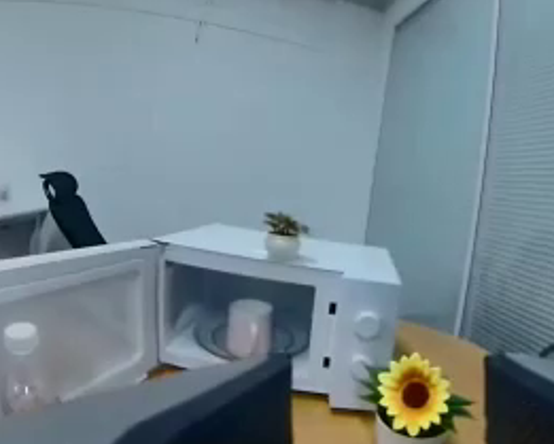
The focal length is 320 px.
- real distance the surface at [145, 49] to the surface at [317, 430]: 243.9 cm
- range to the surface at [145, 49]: 213.8 cm
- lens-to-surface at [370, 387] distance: 39.7 cm
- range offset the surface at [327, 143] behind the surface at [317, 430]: 178.0 cm
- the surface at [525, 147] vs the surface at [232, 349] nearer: the surface at [232, 349]
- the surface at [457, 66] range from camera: 126.6 cm
